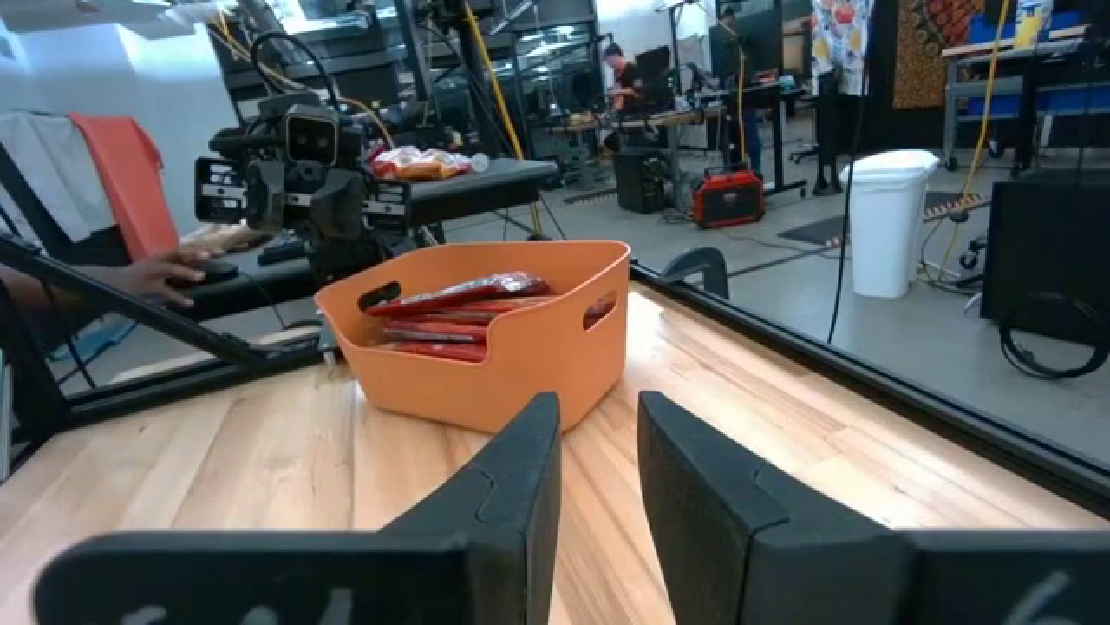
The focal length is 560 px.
From the look of it, the red popcorn bag located at x=503, y=285 is 0.52 m from the camera.
The depth of the orange basket located at x=557, y=356 is 0.44 m.
The width across the orange basket located at x=557, y=356 works out to 0.26 m.
